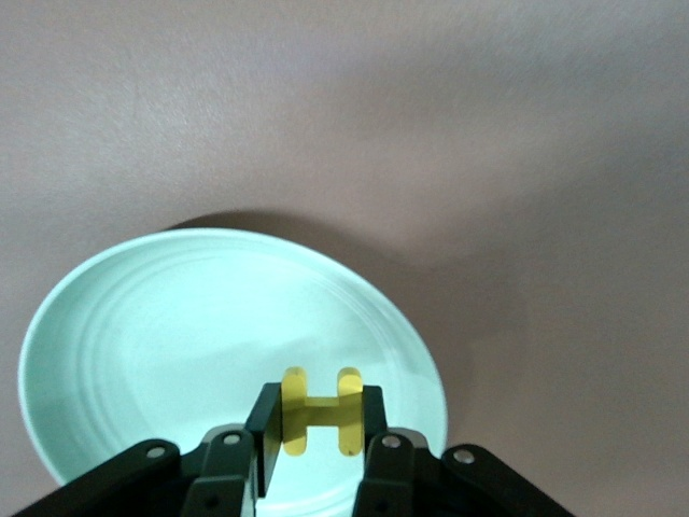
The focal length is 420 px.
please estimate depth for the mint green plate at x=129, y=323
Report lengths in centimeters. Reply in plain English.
The camera is separated from the mint green plate at x=129, y=323 by 20 centimeters.
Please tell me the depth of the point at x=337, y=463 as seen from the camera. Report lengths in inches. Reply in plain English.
The point at x=337, y=463 is at a depth of 9 inches.
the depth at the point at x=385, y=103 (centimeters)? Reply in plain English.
From where the picture was taken, the point at x=385, y=103 is about 17 centimeters away.
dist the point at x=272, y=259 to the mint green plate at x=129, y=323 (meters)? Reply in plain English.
Measured in 3D, the distance from the point at x=272, y=259 to the mint green plate at x=129, y=323 is 0.08 meters.
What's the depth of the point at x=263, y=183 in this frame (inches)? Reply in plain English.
The estimated depth of the point at x=263, y=183 from the camera is 7 inches.
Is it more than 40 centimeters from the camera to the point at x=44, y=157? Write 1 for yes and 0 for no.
0
